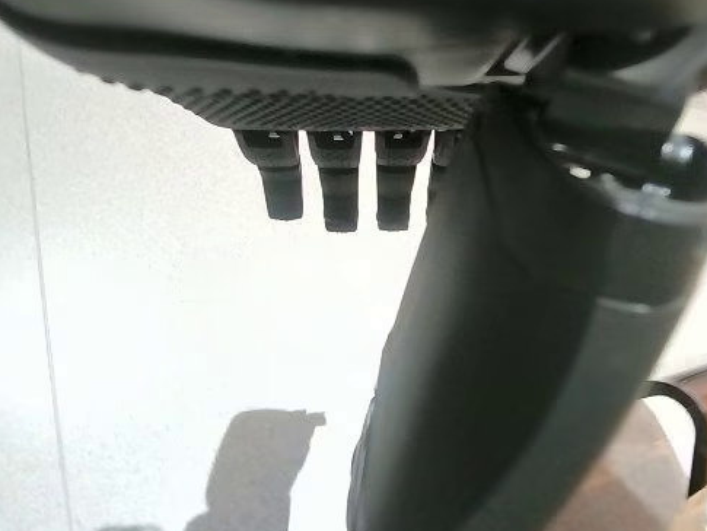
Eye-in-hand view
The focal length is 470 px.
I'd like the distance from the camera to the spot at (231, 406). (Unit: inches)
23.0in.
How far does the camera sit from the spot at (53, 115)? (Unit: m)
It's about 0.784m away.
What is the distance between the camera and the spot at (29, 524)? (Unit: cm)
The spot at (29, 524) sits about 50.0cm away.
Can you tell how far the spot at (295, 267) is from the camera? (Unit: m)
Maybe 0.693m.
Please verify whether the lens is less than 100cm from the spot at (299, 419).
Yes
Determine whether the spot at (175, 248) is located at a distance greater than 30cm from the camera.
Yes
